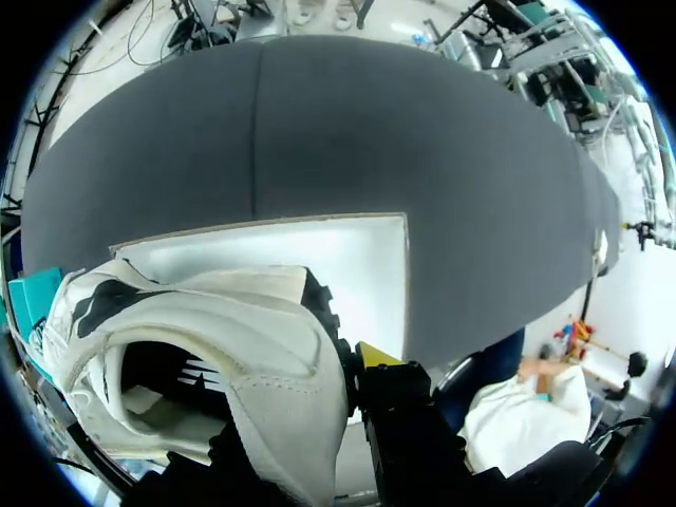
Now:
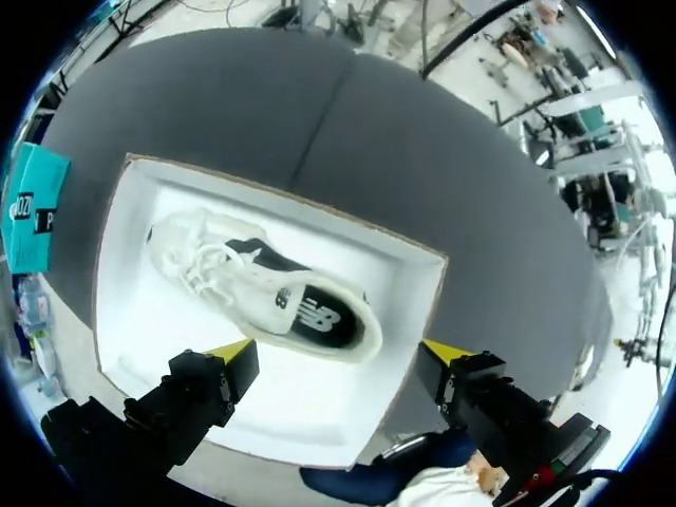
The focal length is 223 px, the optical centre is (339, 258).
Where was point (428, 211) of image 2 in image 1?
[382, 166]
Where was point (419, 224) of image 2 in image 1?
[378, 181]
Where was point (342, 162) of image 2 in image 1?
[286, 157]
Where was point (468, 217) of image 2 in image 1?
[425, 154]
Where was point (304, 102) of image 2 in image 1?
[230, 118]
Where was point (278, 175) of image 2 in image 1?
[237, 196]
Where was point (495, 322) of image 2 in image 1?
[489, 241]
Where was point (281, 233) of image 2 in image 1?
[261, 243]
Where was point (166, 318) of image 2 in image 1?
hidden
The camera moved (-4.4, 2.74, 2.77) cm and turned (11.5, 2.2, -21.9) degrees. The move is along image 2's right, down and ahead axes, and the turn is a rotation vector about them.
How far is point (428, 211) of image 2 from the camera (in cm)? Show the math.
Same point in image 1: (382, 166)
Lens distortion: too large to triangulate
Estimated depth ≈ 31.5 cm
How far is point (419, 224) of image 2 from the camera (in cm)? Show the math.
Same point in image 1: (378, 181)
Lens distortion: small
With the camera's turn undone = (378, 181) rotated by (-11.5, -2.2, 21.9) degrees = (384, 245)
Parallax in x = 384 - 419 = -35 px
Pixels from centre = 384 - 339 = 45 px
Depth = (focal length · move right - pixels from centre · move ahead) / parallax = (223 · (-4.4) - 45 · 2.77) / (-35) = (-981.2 - 124.65) / (-35) = -1105.85 / (-35) = 31.6 cm
